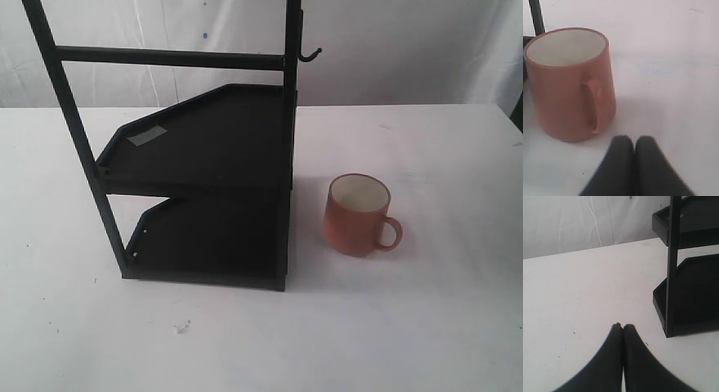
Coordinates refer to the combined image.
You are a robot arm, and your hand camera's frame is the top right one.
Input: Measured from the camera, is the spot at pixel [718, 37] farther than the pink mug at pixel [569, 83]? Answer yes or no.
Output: Yes.
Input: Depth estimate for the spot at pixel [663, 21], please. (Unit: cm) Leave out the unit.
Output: 64
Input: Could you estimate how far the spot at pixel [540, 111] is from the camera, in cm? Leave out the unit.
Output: 37
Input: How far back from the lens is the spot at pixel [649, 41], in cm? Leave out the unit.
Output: 57
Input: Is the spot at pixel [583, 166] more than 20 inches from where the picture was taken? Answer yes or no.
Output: No.
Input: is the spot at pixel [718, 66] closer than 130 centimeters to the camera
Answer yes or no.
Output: Yes.
